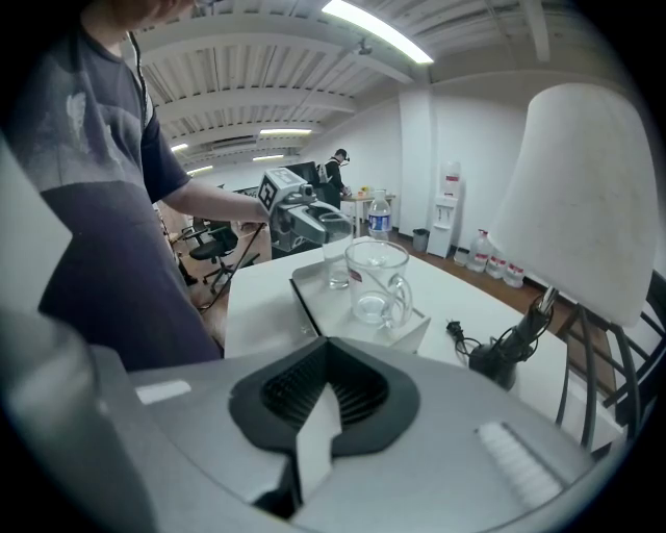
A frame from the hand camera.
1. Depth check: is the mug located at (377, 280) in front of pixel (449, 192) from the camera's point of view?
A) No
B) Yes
B
